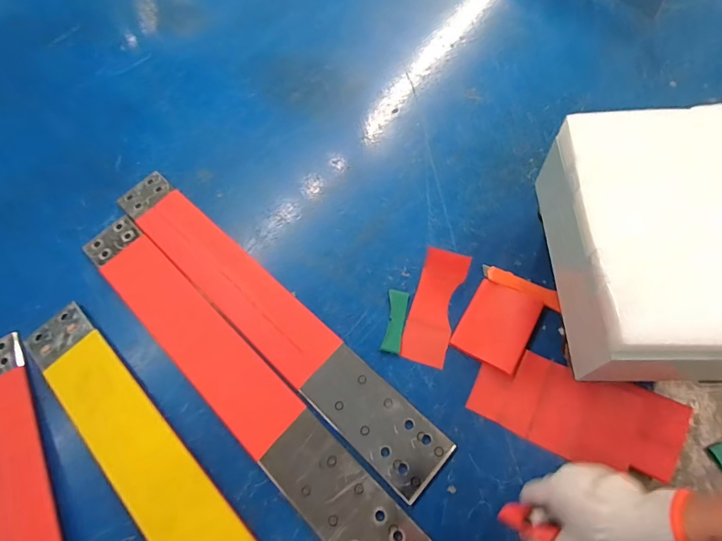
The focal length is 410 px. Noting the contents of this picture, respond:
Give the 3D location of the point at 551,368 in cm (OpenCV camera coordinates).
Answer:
(27.3, 14.0, 58.4)

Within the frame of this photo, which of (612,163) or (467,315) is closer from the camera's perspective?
(612,163)

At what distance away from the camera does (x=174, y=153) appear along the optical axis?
0.831 metres

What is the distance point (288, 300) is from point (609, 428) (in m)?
0.486

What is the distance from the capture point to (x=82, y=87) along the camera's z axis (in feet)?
3.116

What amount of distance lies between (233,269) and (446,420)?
1.346 feet

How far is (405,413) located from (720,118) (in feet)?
1.729

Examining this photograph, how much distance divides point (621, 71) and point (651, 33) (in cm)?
11.8

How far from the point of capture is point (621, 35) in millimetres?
868

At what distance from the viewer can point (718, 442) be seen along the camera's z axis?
52.9 cm

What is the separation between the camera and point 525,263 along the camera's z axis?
2.180 ft

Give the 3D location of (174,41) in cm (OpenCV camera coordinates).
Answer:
(-44.7, -55.1, 98.1)

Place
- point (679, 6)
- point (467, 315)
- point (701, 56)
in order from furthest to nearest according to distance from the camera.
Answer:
1. point (679, 6)
2. point (701, 56)
3. point (467, 315)

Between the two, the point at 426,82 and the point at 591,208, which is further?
the point at 426,82

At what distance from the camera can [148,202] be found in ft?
2.523

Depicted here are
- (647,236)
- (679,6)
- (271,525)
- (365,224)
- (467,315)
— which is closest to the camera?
(647,236)

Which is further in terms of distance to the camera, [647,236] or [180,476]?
[180,476]

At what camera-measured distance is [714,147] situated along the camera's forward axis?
1.535ft

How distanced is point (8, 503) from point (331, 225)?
57.7 centimetres

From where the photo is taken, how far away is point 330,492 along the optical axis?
1.757 feet

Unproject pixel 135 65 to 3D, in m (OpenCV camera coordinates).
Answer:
(-0.526, -0.478, 0.953)

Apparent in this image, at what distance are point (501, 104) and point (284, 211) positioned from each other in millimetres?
481

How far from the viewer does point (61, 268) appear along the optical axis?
28.60 inches
